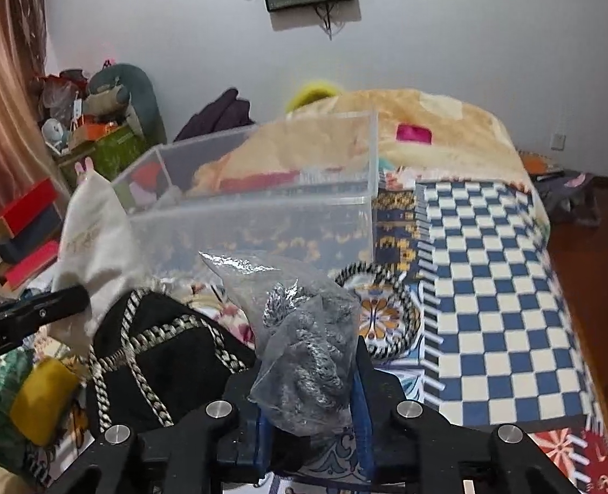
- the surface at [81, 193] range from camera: 8 in
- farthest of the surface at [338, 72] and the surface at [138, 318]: The surface at [338, 72]
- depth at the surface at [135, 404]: 5 in
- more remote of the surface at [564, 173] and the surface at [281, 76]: The surface at [281, 76]
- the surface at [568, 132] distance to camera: 51 in
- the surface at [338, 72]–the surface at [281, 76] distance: 11 in
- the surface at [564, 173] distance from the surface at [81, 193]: 63 in
